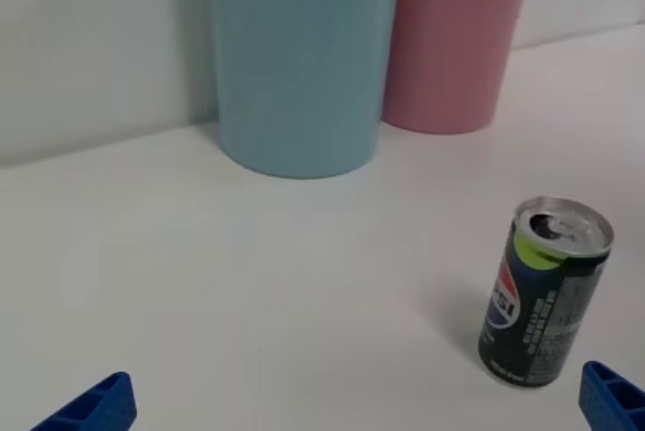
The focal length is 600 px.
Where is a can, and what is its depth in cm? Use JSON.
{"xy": [551, 262], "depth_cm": 30.0}
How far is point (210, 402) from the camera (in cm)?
32.9
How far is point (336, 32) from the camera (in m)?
0.461
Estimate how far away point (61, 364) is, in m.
0.344
